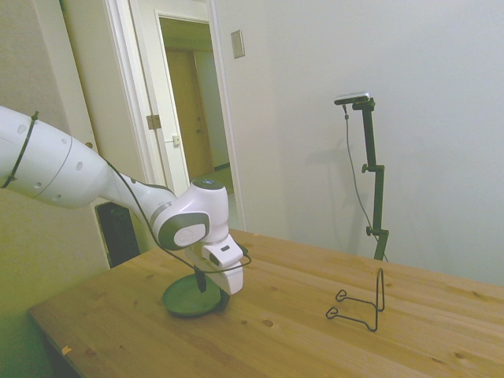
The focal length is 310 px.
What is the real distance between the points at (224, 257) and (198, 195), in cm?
15.2
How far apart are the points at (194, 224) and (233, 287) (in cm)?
18.7
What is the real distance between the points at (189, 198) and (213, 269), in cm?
20.4
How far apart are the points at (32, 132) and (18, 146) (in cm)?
2.7
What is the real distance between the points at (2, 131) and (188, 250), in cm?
50.1
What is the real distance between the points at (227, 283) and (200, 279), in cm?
14.6
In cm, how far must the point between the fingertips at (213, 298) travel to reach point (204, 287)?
4.2
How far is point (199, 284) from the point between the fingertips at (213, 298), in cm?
5.2
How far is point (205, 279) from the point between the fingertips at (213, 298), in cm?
5.3
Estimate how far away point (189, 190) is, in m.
0.654
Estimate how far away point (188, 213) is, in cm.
62.6
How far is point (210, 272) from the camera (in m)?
0.755
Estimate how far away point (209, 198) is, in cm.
64.7
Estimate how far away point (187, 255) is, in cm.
82.3
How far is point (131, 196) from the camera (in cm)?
65.3
